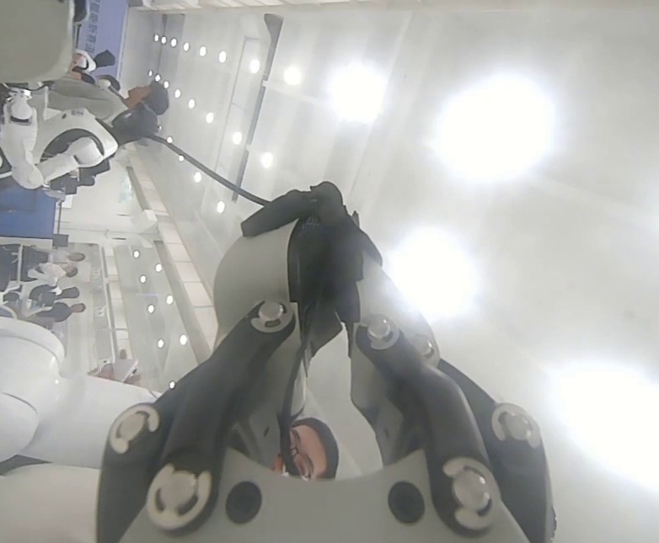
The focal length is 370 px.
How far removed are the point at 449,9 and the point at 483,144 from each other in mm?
1976

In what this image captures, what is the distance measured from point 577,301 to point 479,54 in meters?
3.388

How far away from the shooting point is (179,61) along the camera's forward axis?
7.056 m

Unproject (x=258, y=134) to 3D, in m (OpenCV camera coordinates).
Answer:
(-1.327, -2.591, 6.768)

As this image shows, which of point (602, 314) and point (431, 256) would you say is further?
point (431, 256)

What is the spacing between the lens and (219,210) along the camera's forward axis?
7.113m

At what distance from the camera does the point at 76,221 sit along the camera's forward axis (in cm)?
696.9

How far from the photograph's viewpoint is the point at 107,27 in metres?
5.270

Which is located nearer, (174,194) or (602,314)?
(602,314)

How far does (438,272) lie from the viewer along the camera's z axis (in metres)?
5.250

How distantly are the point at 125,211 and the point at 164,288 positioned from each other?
6.567 ft

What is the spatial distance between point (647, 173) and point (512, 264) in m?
1.648

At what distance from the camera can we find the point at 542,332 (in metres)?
4.553

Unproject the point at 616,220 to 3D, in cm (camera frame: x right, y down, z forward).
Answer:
(314.2, -57.6, 404.4)

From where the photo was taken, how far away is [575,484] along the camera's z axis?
166.90 inches

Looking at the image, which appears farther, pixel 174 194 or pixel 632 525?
pixel 174 194

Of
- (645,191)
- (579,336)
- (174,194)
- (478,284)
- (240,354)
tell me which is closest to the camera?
(240,354)

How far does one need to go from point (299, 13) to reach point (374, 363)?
7.705 metres

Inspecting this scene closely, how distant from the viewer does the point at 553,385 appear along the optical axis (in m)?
4.503

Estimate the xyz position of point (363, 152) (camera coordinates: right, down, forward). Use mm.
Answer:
(517, -1824, 5504)

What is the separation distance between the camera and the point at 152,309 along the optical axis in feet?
22.564

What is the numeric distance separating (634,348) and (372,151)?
12.931ft

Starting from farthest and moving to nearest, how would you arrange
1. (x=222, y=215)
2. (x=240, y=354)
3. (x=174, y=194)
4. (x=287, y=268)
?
(x=174, y=194) > (x=222, y=215) > (x=287, y=268) > (x=240, y=354)
